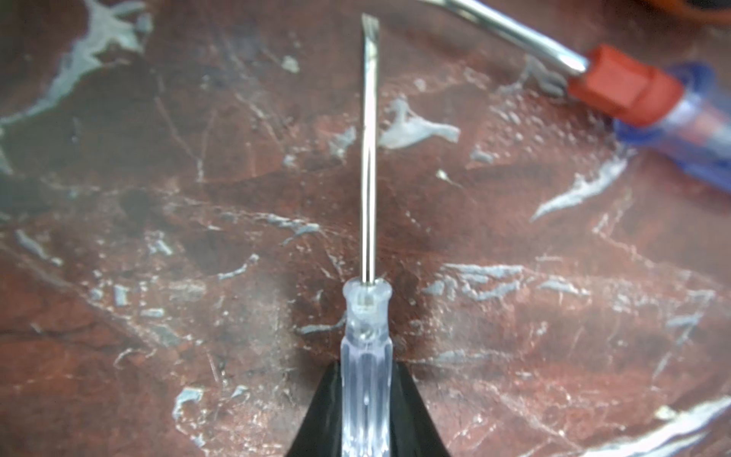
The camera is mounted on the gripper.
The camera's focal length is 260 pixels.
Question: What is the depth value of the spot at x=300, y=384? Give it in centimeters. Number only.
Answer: 9.8

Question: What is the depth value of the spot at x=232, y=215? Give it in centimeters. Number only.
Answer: 8.5

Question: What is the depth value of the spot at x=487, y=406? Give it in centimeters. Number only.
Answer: 10.2

